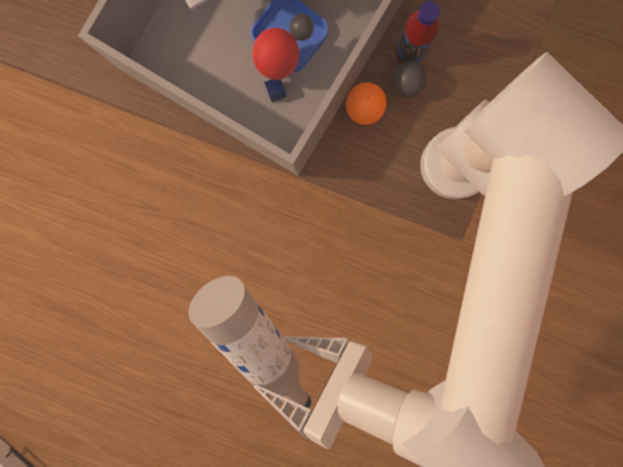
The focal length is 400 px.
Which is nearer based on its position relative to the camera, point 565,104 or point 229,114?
point 565,104

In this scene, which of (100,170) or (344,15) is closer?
(344,15)

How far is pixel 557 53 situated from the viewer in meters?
1.393

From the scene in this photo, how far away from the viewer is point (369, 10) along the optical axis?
0.741m

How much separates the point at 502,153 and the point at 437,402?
26.9cm

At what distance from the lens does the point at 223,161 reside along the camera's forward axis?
4.698 feet

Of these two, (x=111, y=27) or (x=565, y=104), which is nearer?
(x=565, y=104)

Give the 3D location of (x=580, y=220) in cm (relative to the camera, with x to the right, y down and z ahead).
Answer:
(92.7, -4.5, 138.8)

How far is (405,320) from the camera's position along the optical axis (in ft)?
4.615

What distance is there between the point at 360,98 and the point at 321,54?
0.136 metres

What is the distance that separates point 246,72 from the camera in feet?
2.456

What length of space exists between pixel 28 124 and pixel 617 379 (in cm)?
225.9

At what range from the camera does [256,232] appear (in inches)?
56.16

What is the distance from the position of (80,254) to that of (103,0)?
105.0 cm

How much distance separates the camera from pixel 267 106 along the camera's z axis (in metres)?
0.747

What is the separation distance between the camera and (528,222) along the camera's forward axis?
1.185 feet

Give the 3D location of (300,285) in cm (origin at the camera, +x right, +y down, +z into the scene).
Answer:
(-3.9, 18.4, 142.0)
